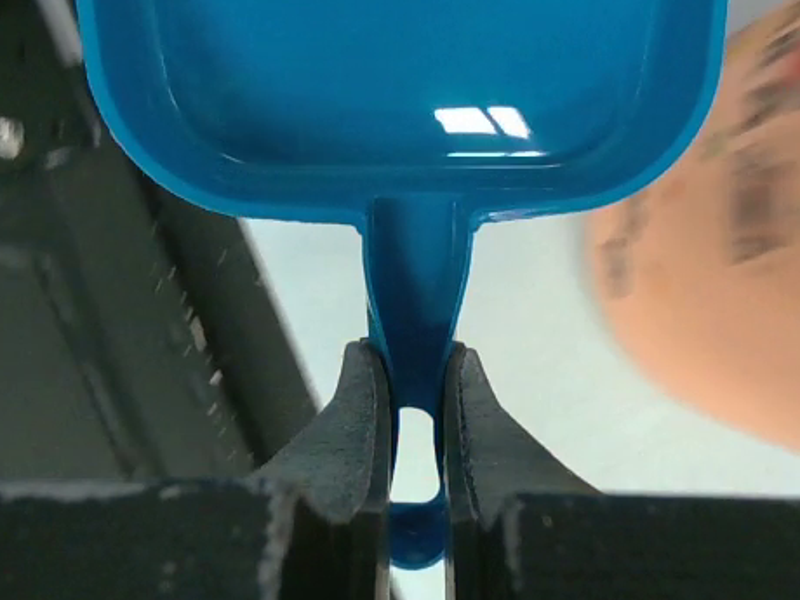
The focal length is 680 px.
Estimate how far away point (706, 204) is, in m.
0.254
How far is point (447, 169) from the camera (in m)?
0.136
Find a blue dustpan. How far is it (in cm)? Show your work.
Pixel: (404, 54)
Edge pixels: (119, 140), (687, 140)
Apparent size = 687 - 119 = 568 px
Real size: about 10.3 cm
Distance from the camera = focal length * real size / apparent size = 680 * 10.3 / 568 = 12.3 cm
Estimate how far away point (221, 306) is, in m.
0.359
